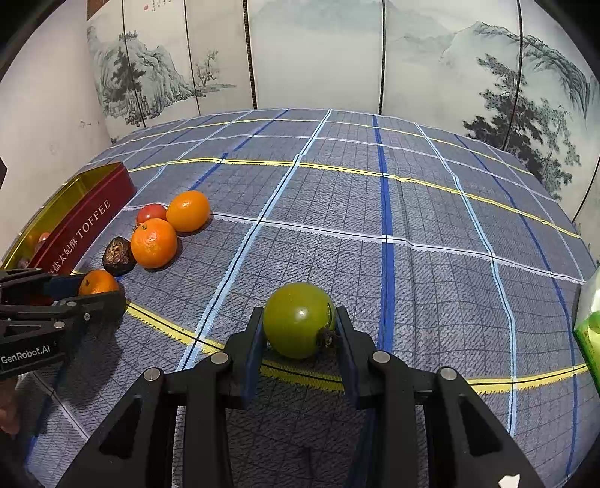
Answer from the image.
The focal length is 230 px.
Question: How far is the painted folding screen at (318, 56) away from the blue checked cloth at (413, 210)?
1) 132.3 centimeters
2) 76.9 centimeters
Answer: 2)

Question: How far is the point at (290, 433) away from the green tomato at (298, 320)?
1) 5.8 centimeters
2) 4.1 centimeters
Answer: 1)

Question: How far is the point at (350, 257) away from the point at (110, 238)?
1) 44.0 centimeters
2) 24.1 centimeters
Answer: 2)

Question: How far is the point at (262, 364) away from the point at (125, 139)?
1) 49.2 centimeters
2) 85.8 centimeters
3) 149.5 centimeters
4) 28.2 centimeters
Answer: 2)

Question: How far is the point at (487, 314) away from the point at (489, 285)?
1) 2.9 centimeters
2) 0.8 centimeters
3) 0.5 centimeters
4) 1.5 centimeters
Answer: 1)

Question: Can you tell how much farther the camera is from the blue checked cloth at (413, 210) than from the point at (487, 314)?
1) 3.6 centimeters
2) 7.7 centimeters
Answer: 2)

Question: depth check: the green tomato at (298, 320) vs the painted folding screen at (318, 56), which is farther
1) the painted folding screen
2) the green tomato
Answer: 1)

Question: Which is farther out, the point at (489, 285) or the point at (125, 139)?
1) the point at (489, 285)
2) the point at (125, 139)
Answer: 2)

